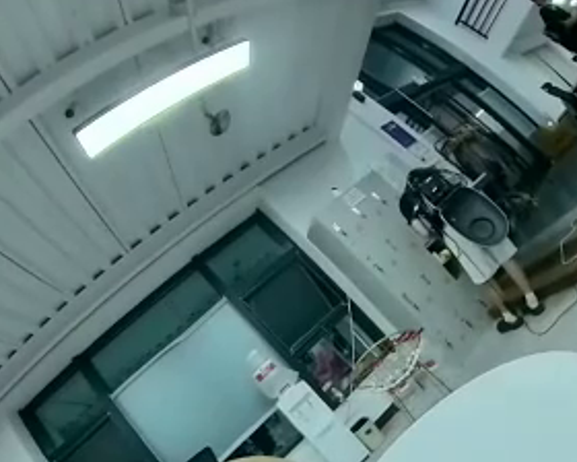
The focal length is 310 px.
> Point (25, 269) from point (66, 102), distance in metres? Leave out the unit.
1.36
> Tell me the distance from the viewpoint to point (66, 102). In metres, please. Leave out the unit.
1.71
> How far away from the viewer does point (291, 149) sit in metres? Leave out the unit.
3.96
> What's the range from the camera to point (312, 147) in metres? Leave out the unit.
4.07
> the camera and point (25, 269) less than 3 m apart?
Yes
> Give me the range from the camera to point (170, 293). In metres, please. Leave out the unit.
3.32
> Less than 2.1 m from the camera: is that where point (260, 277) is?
No
